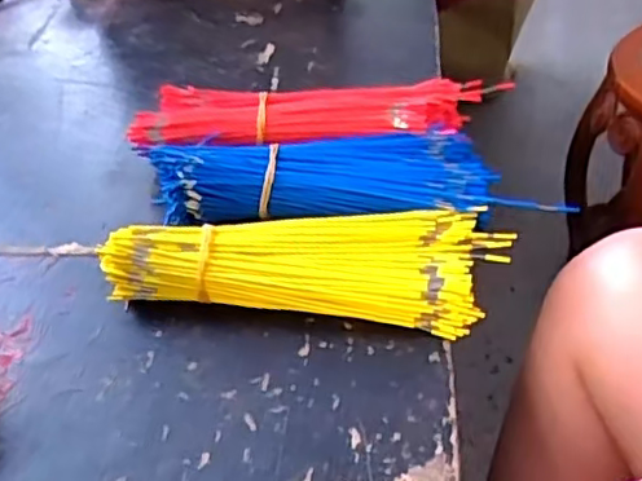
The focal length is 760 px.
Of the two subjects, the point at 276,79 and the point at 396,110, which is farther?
the point at 276,79

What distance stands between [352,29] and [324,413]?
1.611 feet

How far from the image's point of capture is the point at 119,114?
2.302 ft

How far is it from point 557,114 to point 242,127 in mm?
1197

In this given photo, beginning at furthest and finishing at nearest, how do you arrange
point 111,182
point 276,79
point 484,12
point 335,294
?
point 484,12, point 276,79, point 111,182, point 335,294

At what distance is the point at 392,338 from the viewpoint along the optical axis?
0.480m

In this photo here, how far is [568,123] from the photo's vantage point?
1.652m

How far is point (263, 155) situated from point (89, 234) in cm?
14.6

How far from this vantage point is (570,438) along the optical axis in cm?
53.1

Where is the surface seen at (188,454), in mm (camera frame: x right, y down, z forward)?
(-76, 122, 433)

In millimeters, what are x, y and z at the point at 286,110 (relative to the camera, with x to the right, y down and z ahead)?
(-28, -104, 611)

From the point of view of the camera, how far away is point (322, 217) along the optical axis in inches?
20.92

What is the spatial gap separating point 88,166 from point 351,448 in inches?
14.20

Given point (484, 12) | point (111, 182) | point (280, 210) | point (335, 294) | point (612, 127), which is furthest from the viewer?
point (484, 12)

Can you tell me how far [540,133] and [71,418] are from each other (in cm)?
138.0

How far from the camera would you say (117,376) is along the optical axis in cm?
47.7

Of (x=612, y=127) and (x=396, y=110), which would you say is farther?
(x=612, y=127)

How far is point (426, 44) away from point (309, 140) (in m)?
0.227

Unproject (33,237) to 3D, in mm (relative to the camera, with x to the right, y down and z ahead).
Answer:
(-221, -3, 579)

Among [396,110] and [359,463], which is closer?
[359,463]

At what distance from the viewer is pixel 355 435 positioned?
0.431 m

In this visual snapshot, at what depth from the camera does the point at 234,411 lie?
0.452m

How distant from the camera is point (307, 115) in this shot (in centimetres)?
60.2
